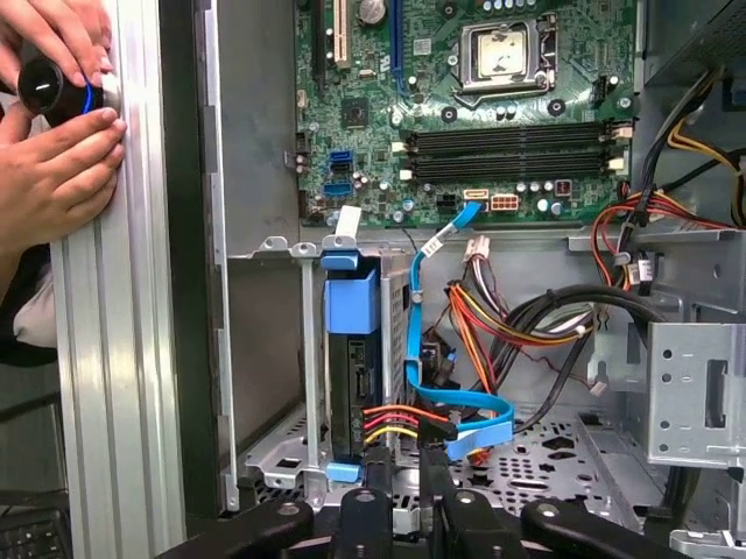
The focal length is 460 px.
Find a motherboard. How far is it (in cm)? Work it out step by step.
Pixel: (438, 105)
Opposite edges: (297, 113), (634, 113)
Size in the image = 634 - 297 = 337 px
Actual size: about 24.7 cm
Depth = focal length * actual size / size in the image = 460 * 24.7 / 337 = 33.7 cm
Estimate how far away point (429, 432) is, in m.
0.173
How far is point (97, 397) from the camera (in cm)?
45.7
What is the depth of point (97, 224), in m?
0.441
